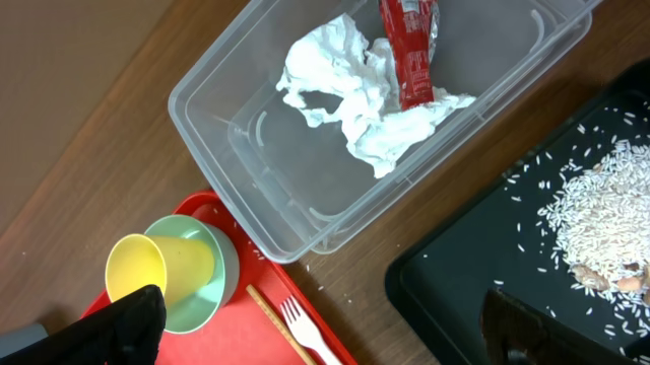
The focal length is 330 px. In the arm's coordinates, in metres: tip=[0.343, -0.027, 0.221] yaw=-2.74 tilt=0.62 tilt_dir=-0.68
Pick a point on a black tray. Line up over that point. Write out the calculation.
Black tray: at (441, 277)
Going straight down, the gripper lands at: (399, 244)
Error right in the picture: about 0.036 m
Error up in the picture: about -0.027 m
Picture right, in the arm's axes = (cos(yaw), sin(yaw)) = (cos(-2.74), sin(-2.74)) = (-0.920, -0.391)
Picture up, in the arm's axes = (-sin(yaw), cos(yaw)) = (0.391, -0.920)
Move = error right * picture right + error up * picture up = 0.036 * (-0.920, -0.391) + (-0.027) * (0.391, -0.920) = (-0.044, 0.011) m
Target = tip + move = (0.343, -0.027) + (-0.044, 0.011) = (0.299, -0.016) m
Length of the move = sqrt((-0.044)^2 + 0.011^2) = 0.045 m
Already lined up (within 0.02 m)? 0.045 >= 0.02, so no
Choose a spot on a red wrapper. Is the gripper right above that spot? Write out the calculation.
Red wrapper: at (416, 15)
Going straight down, the gripper lands at: (399, 244)
Error right in the picture: about 0.022 m
Error up in the picture: about 0.208 m
Picture right, in the arm's axes = (cos(yaw), sin(yaw)) = (cos(-2.74), sin(-2.74)) = (-0.920, -0.391)
Picture up, in the arm's axes = (-sin(yaw), cos(yaw)) = (0.391, -0.920)
Move = error right * picture right + error up * picture up = 0.022 * (-0.920, -0.391) + 0.208 * (0.391, -0.920) = (0.061, -0.200) m
Target = tip + move = (0.343, -0.027) + (0.061, -0.200) = (0.404, -0.227) m
Length of the move = sqrt(0.061^2 + (-0.200)^2) = 0.209 m
Lined up (within 0.02 m)? 0.209 >= 0.02, so no
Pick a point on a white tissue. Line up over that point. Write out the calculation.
White tissue: at (332, 66)
Going straight down, the gripper lands at: (399, 244)
Error right in the picture: about -0.048 m
Error up in the picture: about 0.155 m
Picture right, in the arm's axes = (cos(yaw), sin(yaw)) = (cos(-2.74), sin(-2.74)) = (-0.920, -0.391)
Picture up, in the arm's axes = (-sin(yaw), cos(yaw)) = (0.391, -0.920)
Move = error right * picture right + error up * picture up = -0.048 * (-0.920, -0.391) + 0.155 * (0.391, -0.920) = (0.105, -0.124) m
Target = tip + move = (0.343, -0.027) + (0.105, -0.124) = (0.448, -0.151) m
Length of the move = sqrt(0.105^2 + (-0.124)^2) = 0.162 m
Already lined up (within 0.02 m)? 0.162 >= 0.02, so no
